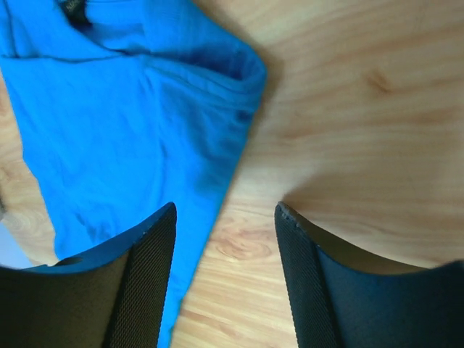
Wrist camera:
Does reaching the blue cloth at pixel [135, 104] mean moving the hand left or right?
left

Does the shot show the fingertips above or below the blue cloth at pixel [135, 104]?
below

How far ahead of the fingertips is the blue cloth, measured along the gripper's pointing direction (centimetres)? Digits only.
5.5

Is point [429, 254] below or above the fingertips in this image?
below

